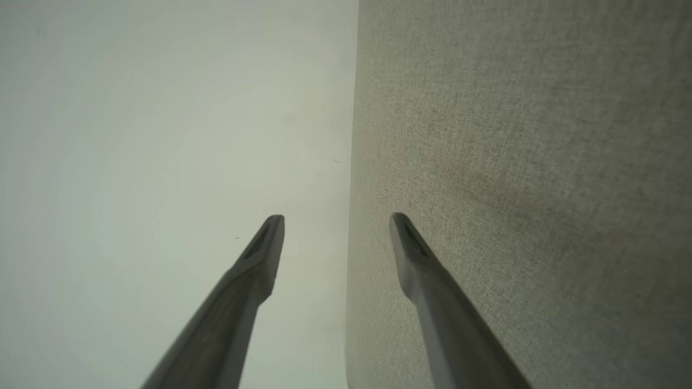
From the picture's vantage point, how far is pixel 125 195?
21.25 inches

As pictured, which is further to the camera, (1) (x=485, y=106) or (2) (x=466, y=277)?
(2) (x=466, y=277)

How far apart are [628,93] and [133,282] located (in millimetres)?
865

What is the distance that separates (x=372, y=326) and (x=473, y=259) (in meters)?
0.208

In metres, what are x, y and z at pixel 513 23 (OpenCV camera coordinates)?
(0.069, -0.070, 0.107)

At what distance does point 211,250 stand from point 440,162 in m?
0.632

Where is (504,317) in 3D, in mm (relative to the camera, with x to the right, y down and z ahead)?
(76, 59, 126)

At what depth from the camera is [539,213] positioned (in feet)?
0.344

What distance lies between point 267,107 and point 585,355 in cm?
53.4

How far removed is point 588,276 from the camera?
88 millimetres

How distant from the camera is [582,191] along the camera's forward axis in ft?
0.290

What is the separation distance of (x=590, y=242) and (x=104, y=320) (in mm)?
980

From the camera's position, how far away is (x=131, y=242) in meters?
0.591

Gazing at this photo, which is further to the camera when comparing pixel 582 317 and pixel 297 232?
pixel 297 232

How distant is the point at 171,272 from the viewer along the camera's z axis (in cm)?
64.7

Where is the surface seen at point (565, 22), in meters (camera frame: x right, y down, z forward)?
(0.075, -0.058, 0.087)

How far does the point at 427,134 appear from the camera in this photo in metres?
0.172

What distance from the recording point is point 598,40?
0.078m

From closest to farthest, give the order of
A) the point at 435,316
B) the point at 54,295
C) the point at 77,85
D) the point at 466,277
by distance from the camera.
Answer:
the point at 435,316 < the point at 466,277 < the point at 77,85 < the point at 54,295

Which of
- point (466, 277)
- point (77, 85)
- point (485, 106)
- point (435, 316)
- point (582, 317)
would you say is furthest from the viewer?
point (77, 85)

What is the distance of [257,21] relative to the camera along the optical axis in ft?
1.459

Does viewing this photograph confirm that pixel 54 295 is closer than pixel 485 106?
No

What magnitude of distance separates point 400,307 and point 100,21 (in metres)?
0.595
